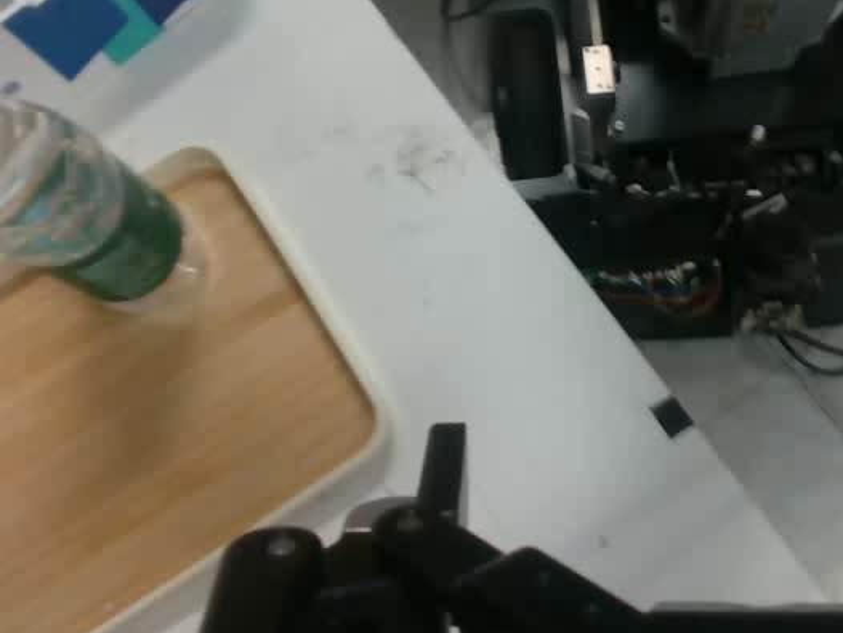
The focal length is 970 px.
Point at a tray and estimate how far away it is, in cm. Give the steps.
Location: (161, 439)
Edges: (21, 280), (207, 555)
Apparent span = √((207 - 21)² + (555 - 280)²) = 332 px
Actual span ≈ 17.3 cm
Depth = focal length × actual span / apparent span = 970 × 17.3 / 332 = 50.5 cm
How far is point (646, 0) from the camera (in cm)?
88.6
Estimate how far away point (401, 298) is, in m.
0.50
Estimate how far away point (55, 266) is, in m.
0.41
